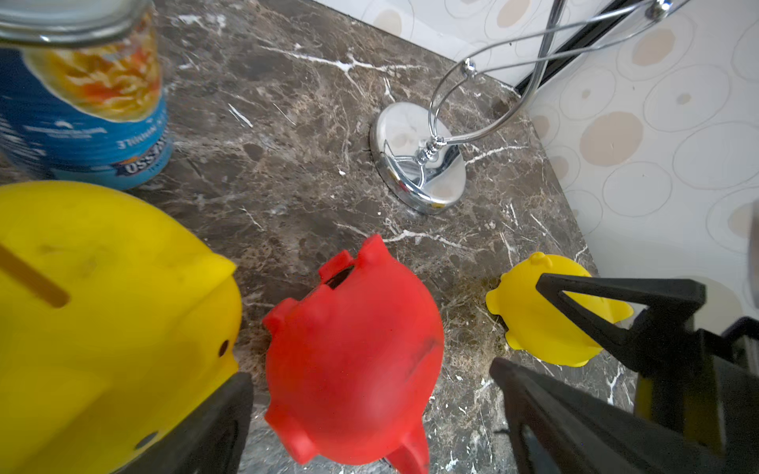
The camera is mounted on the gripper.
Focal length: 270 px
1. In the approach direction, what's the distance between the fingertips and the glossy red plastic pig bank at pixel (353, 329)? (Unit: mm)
37 mm
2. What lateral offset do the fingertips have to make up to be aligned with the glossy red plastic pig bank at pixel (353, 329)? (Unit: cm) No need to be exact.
Left: 1 cm
